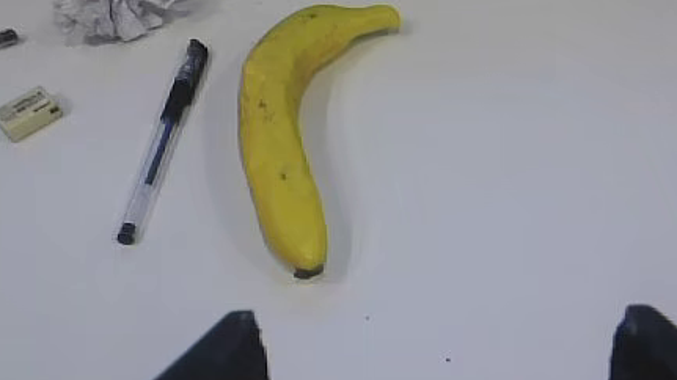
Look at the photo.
Looking through the camera, which side of the banana does the eraser sit on, right or left?
=> left
Plotting raw top-origin pixel (x, y) centers on a standard y-up chart, which point sits nearer the chart's bottom, the eraser or the banana?
=> the banana
After rotating the image 180 degrees, would the banana be shown higher than the eraser?
=> no
Which side of the gripper, right or left, faces toward the banana in the camera image?
=> left
In an upside-down mirrored copy of this picture, flipped only top to bottom, which half holds the eraser: right or left?
=> left
